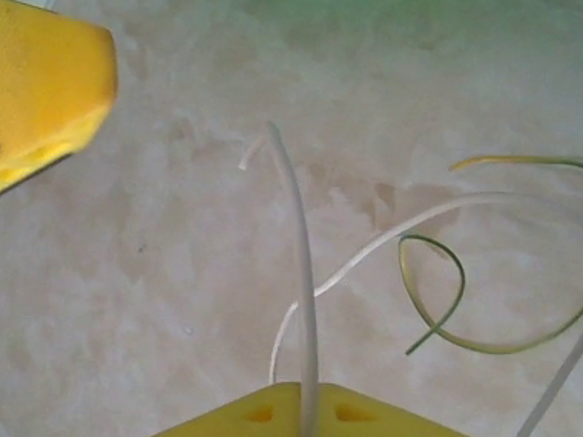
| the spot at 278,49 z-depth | 31.3 cm. |
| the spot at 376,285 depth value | 25.8 cm. |
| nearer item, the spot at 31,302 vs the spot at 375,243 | The spot at 375,243. |
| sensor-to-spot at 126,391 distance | 31.6 cm. |
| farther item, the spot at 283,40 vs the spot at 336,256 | The spot at 283,40. |
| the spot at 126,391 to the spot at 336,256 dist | 13.6 cm. |
